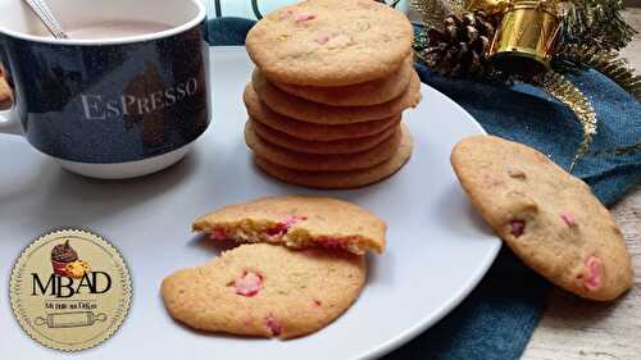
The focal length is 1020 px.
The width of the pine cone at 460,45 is 0.042 m.
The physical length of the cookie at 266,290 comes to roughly 0.070 m.
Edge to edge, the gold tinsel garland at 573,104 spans 0.010 m.
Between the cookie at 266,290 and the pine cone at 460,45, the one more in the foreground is the cookie.
